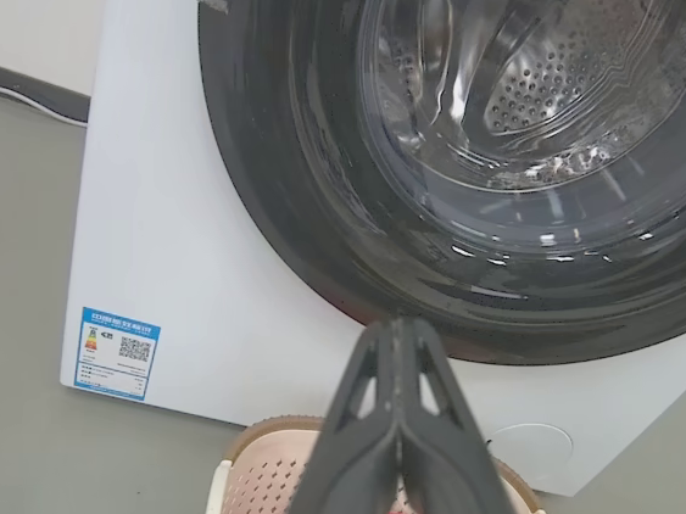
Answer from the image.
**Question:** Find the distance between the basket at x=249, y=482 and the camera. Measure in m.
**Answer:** 0.49 meters

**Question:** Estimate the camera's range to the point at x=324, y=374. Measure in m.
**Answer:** 0.56 meters

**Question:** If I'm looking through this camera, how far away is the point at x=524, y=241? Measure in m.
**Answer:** 0.46 meters

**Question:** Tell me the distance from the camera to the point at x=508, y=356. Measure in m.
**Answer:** 0.48 meters

